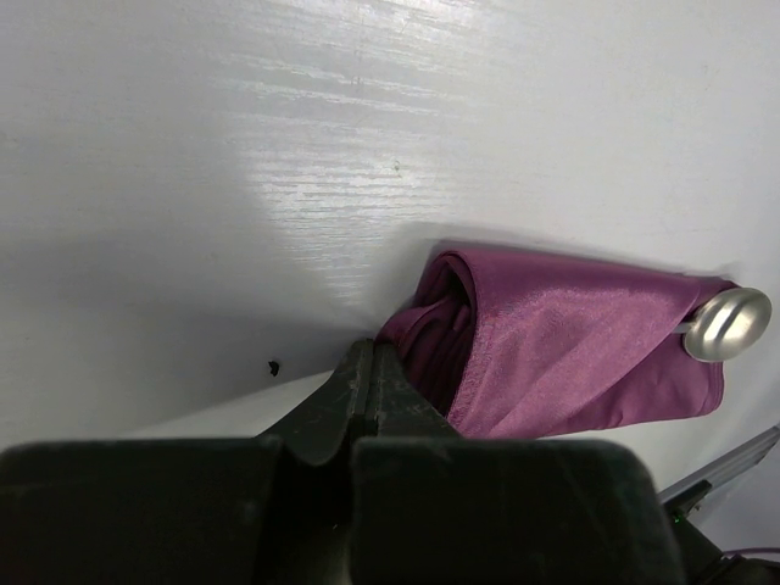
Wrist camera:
jaw tips to the shiny silver metal spoon forward along the gripper's pointing direction (inches): 2.7
the shiny silver metal spoon left/right of gripper: right
